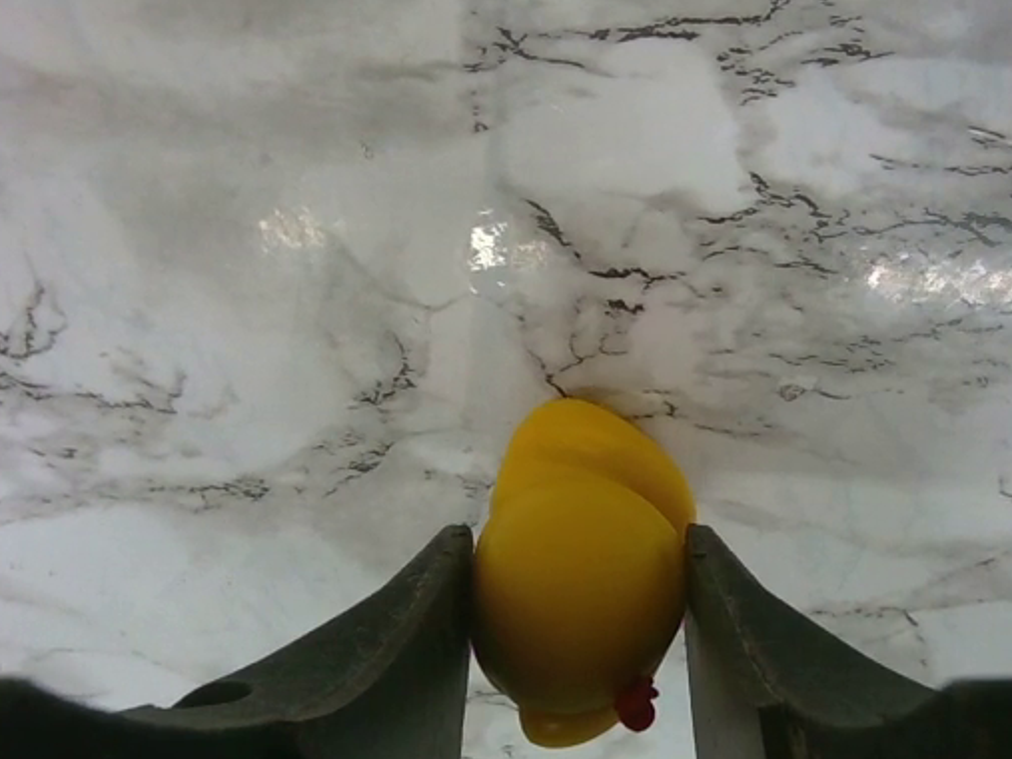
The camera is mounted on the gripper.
The yellow toy at x=579, y=554, length end to end (m)? No need to be exact. Leave out the unit.
0.06

How much jaw opening does the yellow toy at x=579, y=554 require (m)? No need to be exact. Leave out the unit.
0.03

